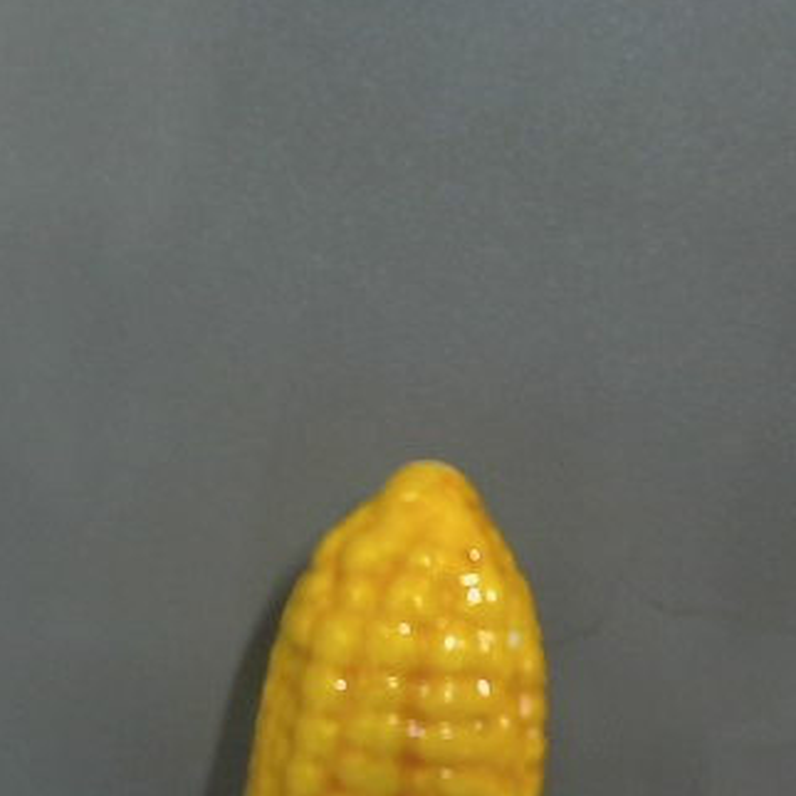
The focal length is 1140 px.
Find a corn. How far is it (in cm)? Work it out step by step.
Pixel: (399, 745)
Edge pixels: (262, 692), (543, 721)
Apparent size = √((543 − 262)² + (721 − 692)²) = 282 px
Actual size ≈ 3.5 cm
Distance = focal length × actual size ÷ apparent size = 1140 × 3.5 ÷ 282 = 14.1 cm
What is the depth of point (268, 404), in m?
0.161
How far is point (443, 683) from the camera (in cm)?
13.4
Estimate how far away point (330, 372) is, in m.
0.161
